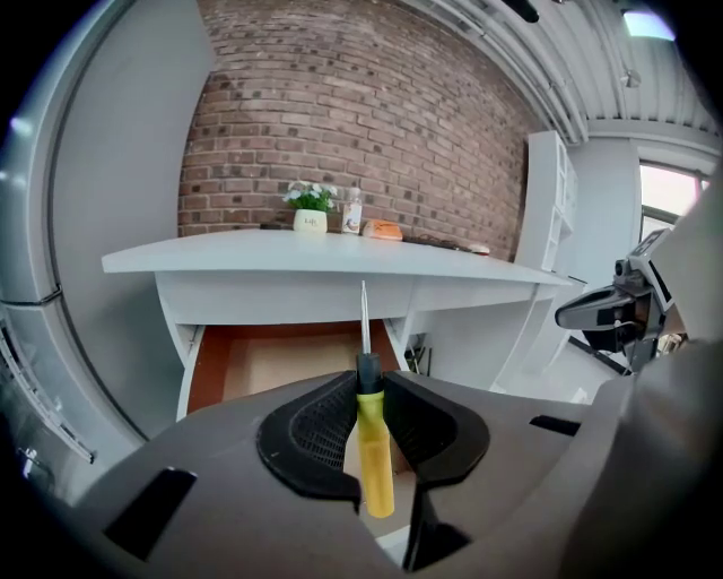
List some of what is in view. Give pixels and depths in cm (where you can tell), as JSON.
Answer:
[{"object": "open drawer", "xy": [281, 365], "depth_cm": 27.7}, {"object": "bottle", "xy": [354, 210], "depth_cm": 60.9}, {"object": "small flower pot", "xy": [311, 221], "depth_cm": 56.7}, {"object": "screwdriver", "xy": [373, 452]}]

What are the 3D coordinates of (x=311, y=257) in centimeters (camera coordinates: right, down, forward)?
(-3.9, -2.2, 11.4)

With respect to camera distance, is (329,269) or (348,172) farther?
(348,172)

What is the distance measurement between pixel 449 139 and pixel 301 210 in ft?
2.927

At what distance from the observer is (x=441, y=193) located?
815 mm

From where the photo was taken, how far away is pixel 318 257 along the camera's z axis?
116 mm

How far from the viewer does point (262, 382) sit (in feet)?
0.799

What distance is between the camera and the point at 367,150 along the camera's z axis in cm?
62.5

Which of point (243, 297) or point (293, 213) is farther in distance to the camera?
point (293, 213)

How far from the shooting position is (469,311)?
67.9 centimetres

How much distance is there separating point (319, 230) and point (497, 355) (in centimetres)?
82.8

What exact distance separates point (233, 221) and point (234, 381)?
609 mm

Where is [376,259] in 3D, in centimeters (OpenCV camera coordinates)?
(0.7, -2.3, 13.2)

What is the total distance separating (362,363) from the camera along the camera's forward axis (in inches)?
4.13

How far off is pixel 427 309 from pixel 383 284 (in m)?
0.095

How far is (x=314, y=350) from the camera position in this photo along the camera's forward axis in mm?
318

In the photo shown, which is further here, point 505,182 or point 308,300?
point 505,182

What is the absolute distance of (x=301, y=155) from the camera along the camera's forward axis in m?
0.549
